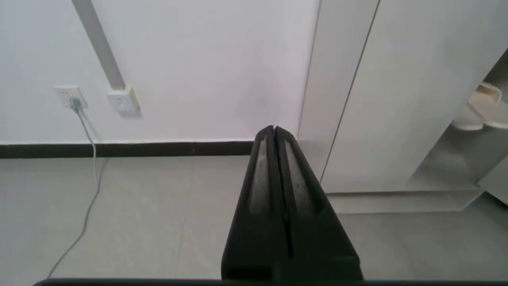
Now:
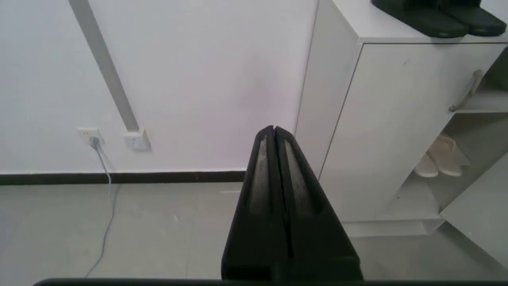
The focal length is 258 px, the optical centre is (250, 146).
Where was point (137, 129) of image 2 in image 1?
[123, 87]
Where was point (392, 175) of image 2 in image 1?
[428, 125]
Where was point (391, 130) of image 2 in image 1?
[434, 51]
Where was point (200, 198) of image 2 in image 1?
[197, 172]
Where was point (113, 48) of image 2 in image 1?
out of view
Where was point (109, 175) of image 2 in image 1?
[94, 146]
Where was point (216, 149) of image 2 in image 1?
[214, 114]
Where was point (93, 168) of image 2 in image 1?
[76, 138]
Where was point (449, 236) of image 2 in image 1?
[485, 214]
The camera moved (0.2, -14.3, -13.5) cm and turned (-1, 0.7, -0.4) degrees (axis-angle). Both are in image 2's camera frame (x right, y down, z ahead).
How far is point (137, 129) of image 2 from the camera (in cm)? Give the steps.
In image 1: (123, 87)
Lens distortion: small
With the camera's turn undone = (123, 87) rotated by (1, -0.7, 0.4) degrees = (119, 81)
Disparity in y = 81 - 129 = -48 px
Pixels from centre = 81 - 146 = -65 px
Depth = (focal length · move down - pixels from centre · move ahead) / disparity = (258 · (-14.3) - (-65) · (-13.5)) / (-48) = (-3689.4 - 877.5) / (-48) = -4566.9 / (-48) = 95.1 cm
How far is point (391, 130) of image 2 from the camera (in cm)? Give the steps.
In image 1: (434, 51)
Lens distortion: small
With the camera's turn undone = (434, 51) rotated by (1, -0.7, 0.4) degrees = (431, 48)
Disparity in y = 48 - 130 = -82 px
Pixels from centre = 48 - 146 = -98 px
Depth = (focal length · move down - pixels from centre · move ahead) / disparity = (258 · (-14.3) - (-98) · (-13.5)) / (-82) = (-3689.4 - 1323) / (-82) = -5012.4 / (-82) = 61.1 cm
